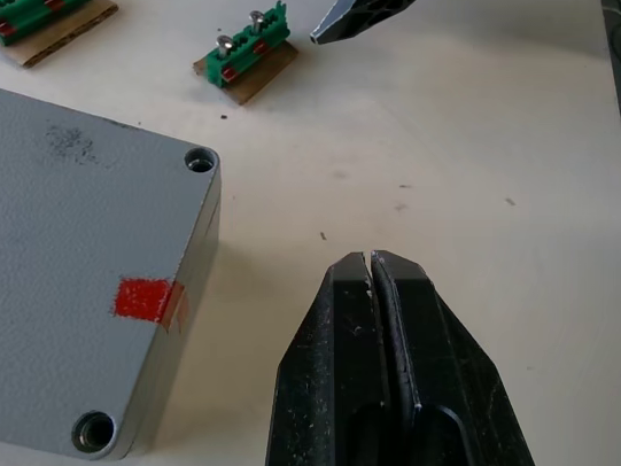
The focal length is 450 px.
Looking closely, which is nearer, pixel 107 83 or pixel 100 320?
pixel 100 320

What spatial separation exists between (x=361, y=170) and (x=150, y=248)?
0.107 meters

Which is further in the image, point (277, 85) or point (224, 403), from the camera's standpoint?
point (277, 85)

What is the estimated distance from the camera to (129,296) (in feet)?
0.334

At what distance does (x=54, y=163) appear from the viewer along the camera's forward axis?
0.111 meters

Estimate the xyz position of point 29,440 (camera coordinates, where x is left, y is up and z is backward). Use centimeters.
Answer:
(5.4, -4.0, -8.7)

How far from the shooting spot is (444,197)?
19.5cm

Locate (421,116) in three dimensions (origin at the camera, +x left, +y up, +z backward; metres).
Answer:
(-0.053, 0.055, -0.212)

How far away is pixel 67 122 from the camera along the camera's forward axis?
0.117 metres

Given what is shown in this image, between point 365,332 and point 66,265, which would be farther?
point 66,265

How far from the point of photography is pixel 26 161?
4.35 inches

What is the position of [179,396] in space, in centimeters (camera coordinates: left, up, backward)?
(4.1, -5.1, -14.1)

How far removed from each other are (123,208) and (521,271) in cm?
15.7

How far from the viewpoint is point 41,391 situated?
0.091 m

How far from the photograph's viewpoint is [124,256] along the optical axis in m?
0.105

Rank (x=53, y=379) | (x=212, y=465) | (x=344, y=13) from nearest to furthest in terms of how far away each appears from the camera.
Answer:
(x=53, y=379)
(x=212, y=465)
(x=344, y=13)

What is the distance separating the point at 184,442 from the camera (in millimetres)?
135

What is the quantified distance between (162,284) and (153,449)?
0.199 ft

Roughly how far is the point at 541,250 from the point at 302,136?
116mm

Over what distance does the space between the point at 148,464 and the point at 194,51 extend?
0.543 feet

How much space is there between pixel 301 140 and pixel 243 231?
0.165ft

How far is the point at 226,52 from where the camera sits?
0.187 meters

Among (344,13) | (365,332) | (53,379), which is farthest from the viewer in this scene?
(344,13)
